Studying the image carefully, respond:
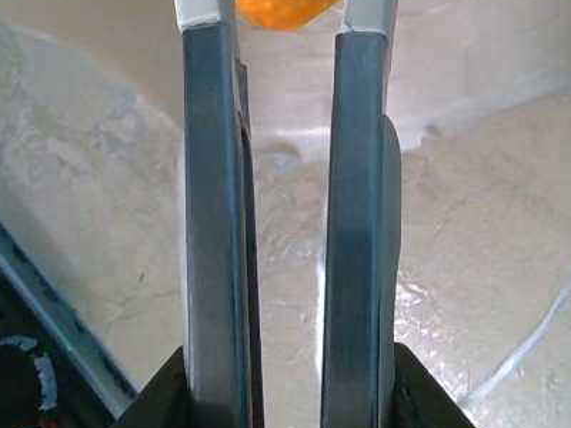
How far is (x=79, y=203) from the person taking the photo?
38.1 centimetres

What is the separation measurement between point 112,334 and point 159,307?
48mm

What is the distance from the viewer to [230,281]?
0.08 m

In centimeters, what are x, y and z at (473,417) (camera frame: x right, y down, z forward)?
(8.4, 9.0, 25.3)

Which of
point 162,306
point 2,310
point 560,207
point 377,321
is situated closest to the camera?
point 377,321

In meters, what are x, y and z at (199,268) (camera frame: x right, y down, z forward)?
(-0.012, 0.008, 0.080)

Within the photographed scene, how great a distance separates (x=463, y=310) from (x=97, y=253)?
239 millimetres

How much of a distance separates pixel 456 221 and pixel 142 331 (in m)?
0.21

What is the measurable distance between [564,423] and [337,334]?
0.662 feet

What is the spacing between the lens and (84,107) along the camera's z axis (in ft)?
1.23

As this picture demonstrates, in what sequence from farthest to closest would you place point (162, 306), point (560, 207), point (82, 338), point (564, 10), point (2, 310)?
point (2, 310), point (82, 338), point (162, 306), point (560, 207), point (564, 10)

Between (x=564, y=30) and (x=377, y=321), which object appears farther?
(x=564, y=30)

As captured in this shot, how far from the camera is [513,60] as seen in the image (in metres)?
0.23

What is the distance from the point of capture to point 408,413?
75 millimetres

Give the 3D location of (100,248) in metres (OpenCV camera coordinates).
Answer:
(-0.123, 0.023, 0.373)

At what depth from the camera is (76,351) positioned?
38.5 cm

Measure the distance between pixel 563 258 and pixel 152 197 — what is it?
0.754 feet

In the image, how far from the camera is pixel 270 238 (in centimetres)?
30.3

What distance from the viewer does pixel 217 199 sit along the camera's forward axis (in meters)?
0.08

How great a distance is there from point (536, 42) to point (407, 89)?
57 millimetres

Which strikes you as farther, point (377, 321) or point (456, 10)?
point (456, 10)

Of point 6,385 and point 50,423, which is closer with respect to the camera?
point 6,385

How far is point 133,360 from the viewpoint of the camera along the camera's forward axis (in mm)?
362
